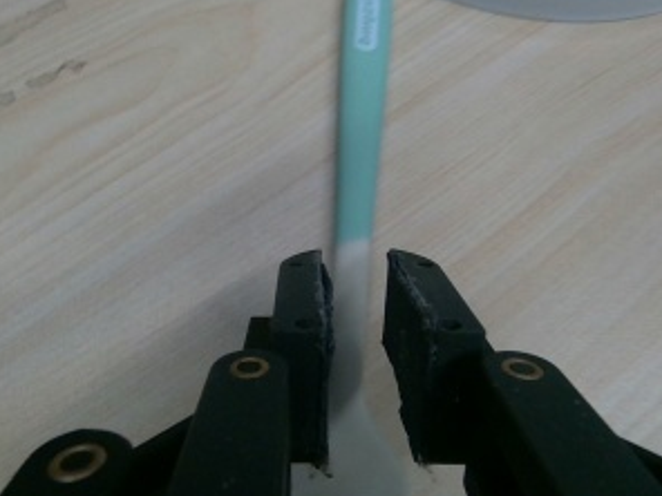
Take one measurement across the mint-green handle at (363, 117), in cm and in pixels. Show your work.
Physical span ~ 1.3 cm
Opposite edges: (341, 116), (383, 119)
Span in pixels = sqrt((383 - 341)**2 + (119 - 116)**2) = 42 px
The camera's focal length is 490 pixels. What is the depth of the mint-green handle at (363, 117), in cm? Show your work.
Distance from the camera = focal length * physical span / span in pixels = 490 * 1.3 / 42 = 15.2 cm
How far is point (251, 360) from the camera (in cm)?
7.3
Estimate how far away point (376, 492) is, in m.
0.114
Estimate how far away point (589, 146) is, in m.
0.147
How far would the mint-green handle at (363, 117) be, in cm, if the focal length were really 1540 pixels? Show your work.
Distance from the camera = focal length * physical span / span in pixels = 1540 * 1.3 / 42 = 47.7 cm
